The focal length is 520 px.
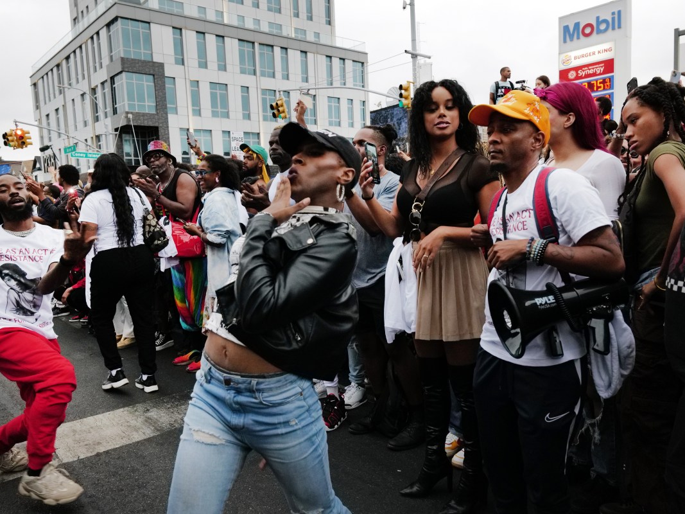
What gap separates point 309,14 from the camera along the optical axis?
5143cm

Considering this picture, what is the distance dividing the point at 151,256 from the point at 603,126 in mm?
4743

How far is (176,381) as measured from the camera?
5312 millimetres

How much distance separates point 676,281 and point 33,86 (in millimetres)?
67829

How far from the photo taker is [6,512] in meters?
3.10

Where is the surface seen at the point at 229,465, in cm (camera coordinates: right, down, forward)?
(-40, 74, 185)

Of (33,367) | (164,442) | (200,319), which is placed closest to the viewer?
(33,367)

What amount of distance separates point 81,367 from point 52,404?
306 cm

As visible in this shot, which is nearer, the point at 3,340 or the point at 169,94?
the point at 3,340

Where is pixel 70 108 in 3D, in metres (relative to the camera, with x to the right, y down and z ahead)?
(-25.38, -13.89, 48.19)

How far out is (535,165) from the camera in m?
2.32

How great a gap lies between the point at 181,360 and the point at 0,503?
270cm

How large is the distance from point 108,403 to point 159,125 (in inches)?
1542

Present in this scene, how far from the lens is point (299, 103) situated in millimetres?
4484

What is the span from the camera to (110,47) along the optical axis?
41.4 meters

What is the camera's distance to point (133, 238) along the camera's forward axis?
4.94 m

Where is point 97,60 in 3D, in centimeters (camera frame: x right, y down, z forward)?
(-2054, -1652, 4334)

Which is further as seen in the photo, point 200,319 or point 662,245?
point 200,319

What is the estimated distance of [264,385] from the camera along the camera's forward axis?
1827mm

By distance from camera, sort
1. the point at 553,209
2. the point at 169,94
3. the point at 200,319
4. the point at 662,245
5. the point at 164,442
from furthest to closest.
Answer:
the point at 169,94
the point at 200,319
the point at 164,442
the point at 662,245
the point at 553,209

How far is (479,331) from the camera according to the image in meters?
2.87

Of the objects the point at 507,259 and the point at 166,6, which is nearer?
the point at 507,259

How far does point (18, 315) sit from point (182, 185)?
2676 mm
